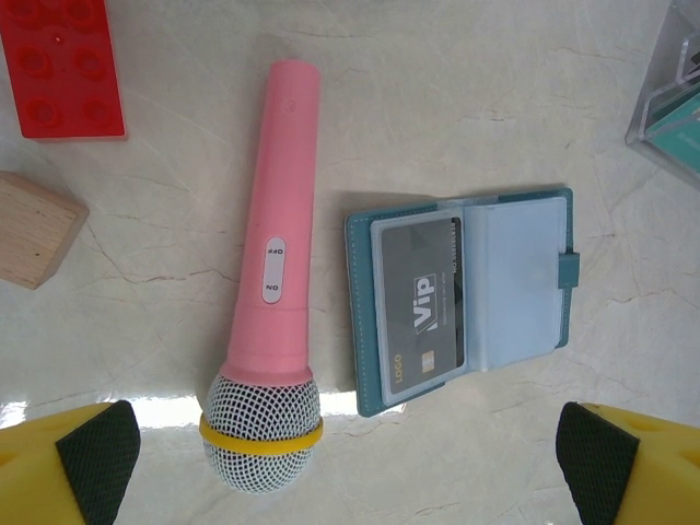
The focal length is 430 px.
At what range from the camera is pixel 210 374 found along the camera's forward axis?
200 millimetres

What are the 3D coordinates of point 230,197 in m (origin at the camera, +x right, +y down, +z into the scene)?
(-0.050, -0.029, 0.190)

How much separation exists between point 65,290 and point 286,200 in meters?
0.096

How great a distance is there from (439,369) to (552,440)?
0.134 meters

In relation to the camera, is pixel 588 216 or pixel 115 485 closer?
pixel 115 485

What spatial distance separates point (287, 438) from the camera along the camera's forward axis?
0.544 feet

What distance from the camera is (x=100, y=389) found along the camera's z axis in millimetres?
182

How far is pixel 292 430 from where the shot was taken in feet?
0.549

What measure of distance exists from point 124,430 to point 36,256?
85 millimetres

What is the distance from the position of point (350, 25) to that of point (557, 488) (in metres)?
0.334

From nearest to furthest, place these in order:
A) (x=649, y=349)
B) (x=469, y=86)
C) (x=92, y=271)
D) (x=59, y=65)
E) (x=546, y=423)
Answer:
(x=59, y=65) → (x=92, y=271) → (x=469, y=86) → (x=546, y=423) → (x=649, y=349)

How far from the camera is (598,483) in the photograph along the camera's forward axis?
0.079 metres

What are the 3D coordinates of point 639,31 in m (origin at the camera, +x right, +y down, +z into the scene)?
(0.186, -0.147, 0.268)

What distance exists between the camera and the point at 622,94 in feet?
0.891

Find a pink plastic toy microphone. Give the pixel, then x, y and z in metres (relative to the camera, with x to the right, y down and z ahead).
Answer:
(279, 317), at (-0.026, 0.021, 0.172)

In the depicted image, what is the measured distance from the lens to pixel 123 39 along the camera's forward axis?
165 mm

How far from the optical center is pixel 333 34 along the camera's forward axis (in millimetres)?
196

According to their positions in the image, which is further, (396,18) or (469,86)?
(469,86)

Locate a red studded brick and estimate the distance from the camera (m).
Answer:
[60,66], 0.143 m

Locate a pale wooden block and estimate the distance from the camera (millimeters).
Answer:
(33, 228), 139 millimeters
